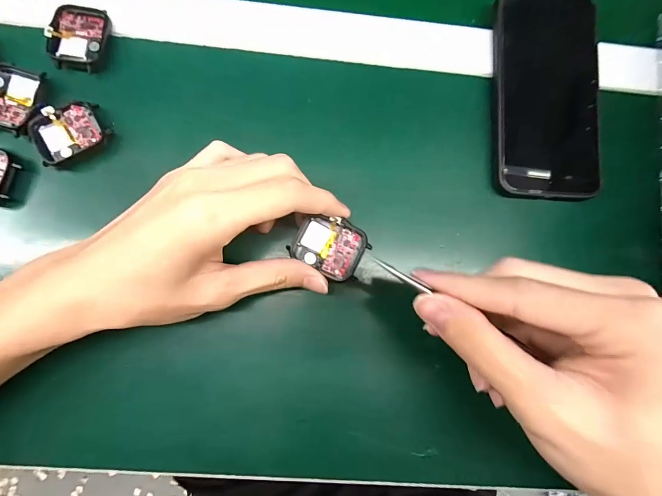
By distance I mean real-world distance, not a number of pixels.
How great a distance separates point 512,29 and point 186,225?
273 millimetres

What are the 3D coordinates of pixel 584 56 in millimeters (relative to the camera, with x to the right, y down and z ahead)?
(192, -145, 249)

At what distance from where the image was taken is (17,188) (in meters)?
0.225

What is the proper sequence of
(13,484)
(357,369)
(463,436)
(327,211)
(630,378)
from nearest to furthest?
(630,378) → (327,211) → (463,436) → (357,369) → (13,484)

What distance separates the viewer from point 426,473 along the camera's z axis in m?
0.225

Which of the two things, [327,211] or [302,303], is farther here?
[302,303]

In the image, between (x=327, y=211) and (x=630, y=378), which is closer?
(x=630, y=378)

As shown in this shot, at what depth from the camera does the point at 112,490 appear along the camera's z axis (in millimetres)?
869

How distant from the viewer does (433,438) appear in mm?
230

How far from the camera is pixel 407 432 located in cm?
23.7

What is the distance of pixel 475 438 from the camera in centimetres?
21.8

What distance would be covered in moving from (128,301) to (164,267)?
0.089 ft

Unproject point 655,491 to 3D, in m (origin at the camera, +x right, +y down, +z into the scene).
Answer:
(0.129, 0.097, 0.131)

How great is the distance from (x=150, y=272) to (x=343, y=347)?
15.2 centimetres

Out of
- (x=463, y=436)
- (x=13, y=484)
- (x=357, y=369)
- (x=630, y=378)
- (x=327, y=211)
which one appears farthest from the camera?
(x=13, y=484)

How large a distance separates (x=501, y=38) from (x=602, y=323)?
8.99 inches

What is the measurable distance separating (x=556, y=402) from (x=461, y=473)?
11.8 centimetres

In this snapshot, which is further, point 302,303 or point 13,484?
point 13,484

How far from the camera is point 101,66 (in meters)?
0.238

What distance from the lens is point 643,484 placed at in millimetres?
129

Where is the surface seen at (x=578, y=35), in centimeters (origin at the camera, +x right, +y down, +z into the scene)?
(18.7, -16.1, 24.9)

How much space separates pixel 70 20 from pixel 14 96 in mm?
66

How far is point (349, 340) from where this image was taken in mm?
259
